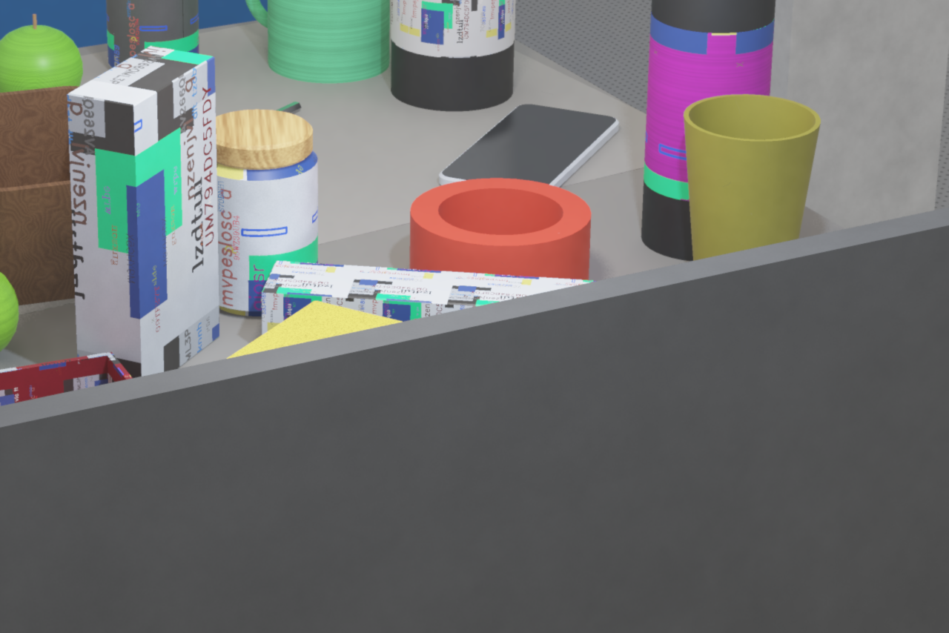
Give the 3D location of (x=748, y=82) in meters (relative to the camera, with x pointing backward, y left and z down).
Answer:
(-1.819, -0.167, -0.143)

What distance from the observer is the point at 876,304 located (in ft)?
4.996

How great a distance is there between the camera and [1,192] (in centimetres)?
174.7

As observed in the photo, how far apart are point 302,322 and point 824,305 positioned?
0.318m

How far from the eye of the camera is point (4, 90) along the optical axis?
2.060m

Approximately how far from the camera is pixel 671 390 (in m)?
1.475

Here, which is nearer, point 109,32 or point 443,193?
point 443,193

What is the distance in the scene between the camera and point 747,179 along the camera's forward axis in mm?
1754

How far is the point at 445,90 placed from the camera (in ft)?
6.874

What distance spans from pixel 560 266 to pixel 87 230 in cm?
29.6

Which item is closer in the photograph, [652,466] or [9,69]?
[652,466]

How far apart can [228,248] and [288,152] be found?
0.069m

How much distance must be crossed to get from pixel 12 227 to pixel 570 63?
8.150ft

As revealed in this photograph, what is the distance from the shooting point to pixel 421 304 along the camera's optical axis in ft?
5.579

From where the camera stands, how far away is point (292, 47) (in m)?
2.148

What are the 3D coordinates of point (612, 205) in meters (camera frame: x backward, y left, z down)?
(-1.945, -0.090, -0.072)

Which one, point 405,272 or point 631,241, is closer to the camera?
point 405,272

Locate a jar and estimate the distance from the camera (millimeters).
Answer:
[262,201], 1736 millimeters

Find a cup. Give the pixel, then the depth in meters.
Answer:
(747, 170), 1.751 meters
